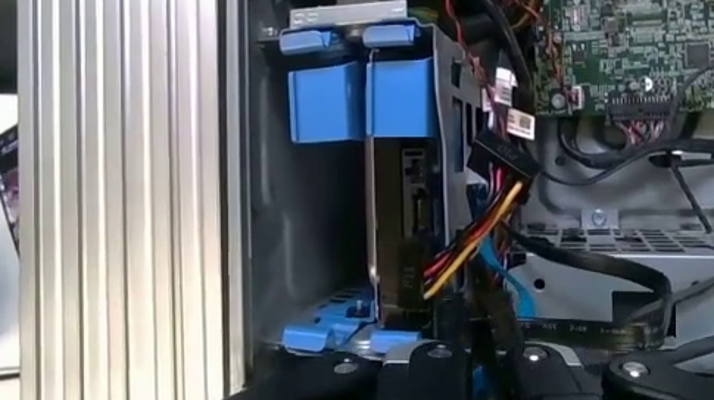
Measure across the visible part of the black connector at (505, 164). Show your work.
Physical span ≈ 2.2 cm
Edges: (472, 145), (532, 180)
Apparent span = √((532 - 472)² + (180 - 145)²) = 69 px
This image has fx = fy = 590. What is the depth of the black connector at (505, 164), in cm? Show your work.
Distance = focal length · physical span / apparent span = 590 · 2.2 / 69 = 18.8 cm
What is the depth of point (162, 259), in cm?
39.7
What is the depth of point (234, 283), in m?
0.199
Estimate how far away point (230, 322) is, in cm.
19.8
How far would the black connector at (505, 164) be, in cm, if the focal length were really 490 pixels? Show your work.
Distance = focal length · physical span / apparent span = 490 · 2.2 / 69 = 15.6 cm
